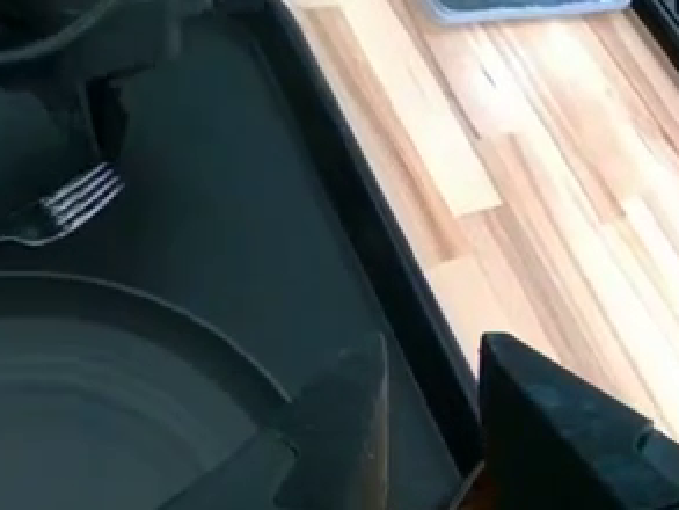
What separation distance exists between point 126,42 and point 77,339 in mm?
134

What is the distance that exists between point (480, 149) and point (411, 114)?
0.172ft

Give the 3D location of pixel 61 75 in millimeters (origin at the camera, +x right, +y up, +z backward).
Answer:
(-106, 69, -287)

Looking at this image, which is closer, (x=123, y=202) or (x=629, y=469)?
(x=629, y=469)

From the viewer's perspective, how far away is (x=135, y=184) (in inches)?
15.52

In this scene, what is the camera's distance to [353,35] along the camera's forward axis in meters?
0.507

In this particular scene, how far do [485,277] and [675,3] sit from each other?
2146 mm

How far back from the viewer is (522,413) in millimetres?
88

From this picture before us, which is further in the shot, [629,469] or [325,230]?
[325,230]

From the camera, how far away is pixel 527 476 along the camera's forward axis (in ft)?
0.288

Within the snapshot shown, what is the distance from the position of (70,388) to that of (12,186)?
0.361 ft

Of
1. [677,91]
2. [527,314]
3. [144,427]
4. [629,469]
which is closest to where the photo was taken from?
[629,469]

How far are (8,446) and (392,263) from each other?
0.669ft

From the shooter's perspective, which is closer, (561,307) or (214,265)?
(214,265)

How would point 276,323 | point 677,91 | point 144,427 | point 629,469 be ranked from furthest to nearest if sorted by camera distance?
point 677,91, point 276,323, point 144,427, point 629,469

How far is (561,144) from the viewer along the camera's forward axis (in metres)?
0.524

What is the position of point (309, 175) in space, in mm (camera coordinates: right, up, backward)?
(-17, 47, -436)

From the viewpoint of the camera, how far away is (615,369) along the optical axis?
448 millimetres

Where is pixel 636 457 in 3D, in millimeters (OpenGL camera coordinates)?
(27, -19, -68)

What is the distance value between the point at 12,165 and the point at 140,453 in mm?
159

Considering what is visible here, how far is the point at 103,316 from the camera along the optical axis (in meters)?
0.329

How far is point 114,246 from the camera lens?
1.226 feet

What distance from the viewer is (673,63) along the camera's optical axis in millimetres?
622
